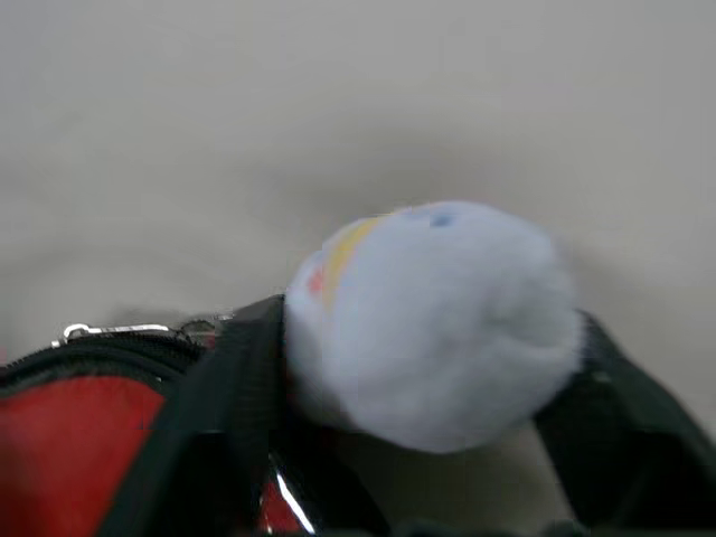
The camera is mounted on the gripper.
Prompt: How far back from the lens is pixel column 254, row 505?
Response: About 69 millimetres.

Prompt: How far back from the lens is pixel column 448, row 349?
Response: About 64 millimetres.

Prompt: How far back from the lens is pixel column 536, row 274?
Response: About 68 millimetres.

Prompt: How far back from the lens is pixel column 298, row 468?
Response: About 87 millimetres.

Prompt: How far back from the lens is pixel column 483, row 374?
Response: About 66 millimetres.

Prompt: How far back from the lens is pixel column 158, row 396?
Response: About 94 millimetres.

